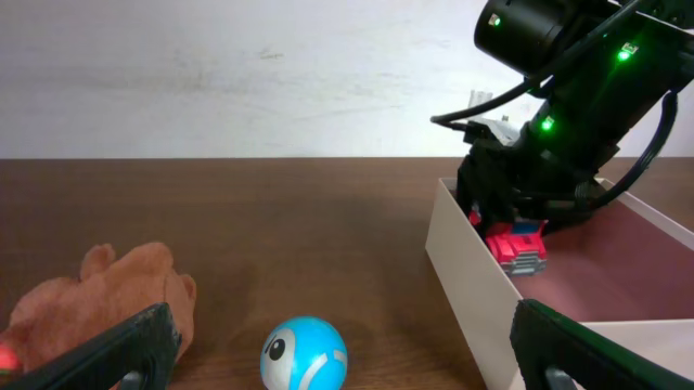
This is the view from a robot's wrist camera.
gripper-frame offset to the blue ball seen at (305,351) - left: 26 millimeters, then down: 112 millimeters, then forward: 83 millimeters
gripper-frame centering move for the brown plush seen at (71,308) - left: 177 millimeters, then down: 90 millimeters
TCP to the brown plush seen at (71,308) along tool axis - 97 millimeters
